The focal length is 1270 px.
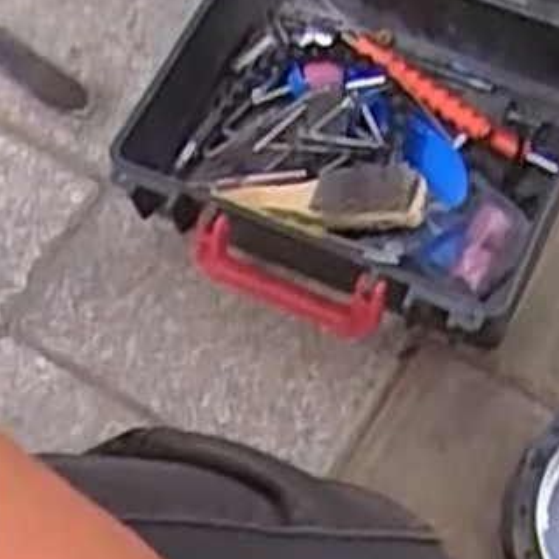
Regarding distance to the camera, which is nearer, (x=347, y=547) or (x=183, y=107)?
(x=347, y=547)

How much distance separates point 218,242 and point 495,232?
17.9cm

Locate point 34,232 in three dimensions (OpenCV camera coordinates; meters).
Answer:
(-0.172, -0.034, 0.913)

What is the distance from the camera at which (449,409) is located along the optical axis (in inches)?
32.32

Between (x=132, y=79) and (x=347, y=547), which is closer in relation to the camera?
(x=347, y=547)

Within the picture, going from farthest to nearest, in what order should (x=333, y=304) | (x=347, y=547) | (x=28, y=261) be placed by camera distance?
1. (x=28, y=261)
2. (x=333, y=304)
3. (x=347, y=547)

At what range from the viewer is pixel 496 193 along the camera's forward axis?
33.60 inches

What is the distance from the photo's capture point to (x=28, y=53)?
971mm

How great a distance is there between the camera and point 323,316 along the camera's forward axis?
81.0 centimetres

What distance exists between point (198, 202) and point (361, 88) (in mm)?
134

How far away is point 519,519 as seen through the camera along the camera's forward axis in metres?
0.715

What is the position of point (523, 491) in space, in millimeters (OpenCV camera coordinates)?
(137, 119, 719)

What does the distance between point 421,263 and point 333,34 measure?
0.185 metres

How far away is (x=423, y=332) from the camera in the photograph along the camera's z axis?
83.2cm

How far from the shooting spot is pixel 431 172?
2.768 feet

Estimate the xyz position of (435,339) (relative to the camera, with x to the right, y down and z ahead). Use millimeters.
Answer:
(102, 39, 830)

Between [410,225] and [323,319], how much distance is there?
0.269 ft

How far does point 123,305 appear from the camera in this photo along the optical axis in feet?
2.912

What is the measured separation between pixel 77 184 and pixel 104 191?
2.1 centimetres

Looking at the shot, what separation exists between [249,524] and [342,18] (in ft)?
2.102

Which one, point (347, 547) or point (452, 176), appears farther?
point (452, 176)

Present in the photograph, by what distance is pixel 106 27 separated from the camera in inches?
38.24

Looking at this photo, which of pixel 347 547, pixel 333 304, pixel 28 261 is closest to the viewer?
pixel 347 547
